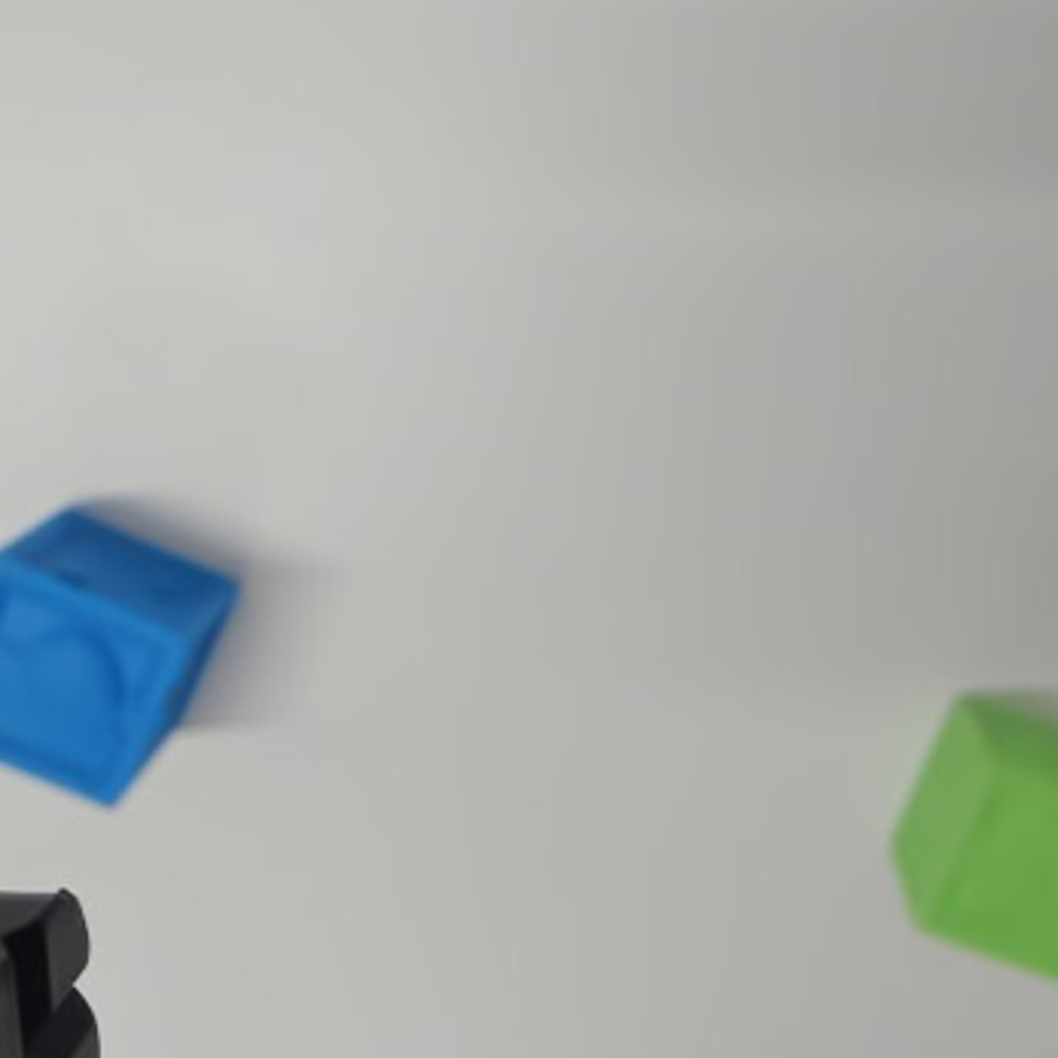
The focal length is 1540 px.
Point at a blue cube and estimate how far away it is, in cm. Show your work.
Position in the image: (74, 654)
Edge pixels: (31, 773), (133, 531)
Size in pixels = sqrt((133 - 31)^2 + (773 - 531)^2) = 263 px
Real size: about 7.2 cm
Distance = focal length * real size / size in pixels = 1540 * 7.2 / 263 = 42.2 cm
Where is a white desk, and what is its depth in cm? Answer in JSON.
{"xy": [742, 199], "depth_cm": 43.0}
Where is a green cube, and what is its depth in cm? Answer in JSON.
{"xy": [1029, 839], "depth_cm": 42.9}
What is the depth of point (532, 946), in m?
0.49
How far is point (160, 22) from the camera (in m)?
0.41
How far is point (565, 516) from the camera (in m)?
0.45
